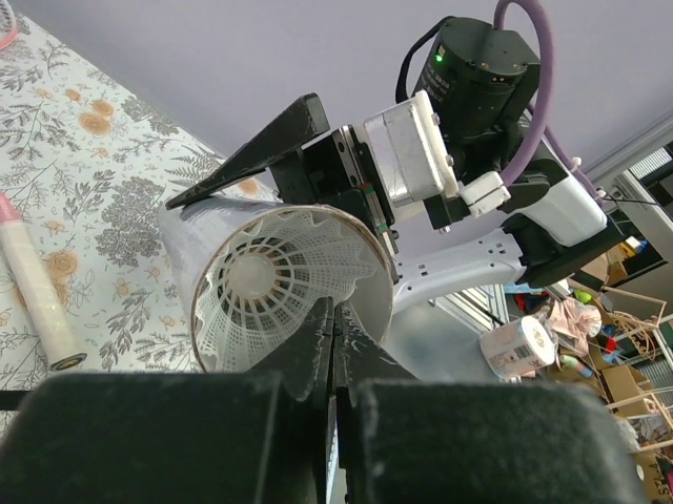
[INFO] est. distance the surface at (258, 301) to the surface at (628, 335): 3.973 metres.
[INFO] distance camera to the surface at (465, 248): 0.526 metres.
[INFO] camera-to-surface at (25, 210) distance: 0.450 metres.
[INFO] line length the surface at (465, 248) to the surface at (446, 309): 0.394 metres.
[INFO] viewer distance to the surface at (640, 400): 2.679 metres.
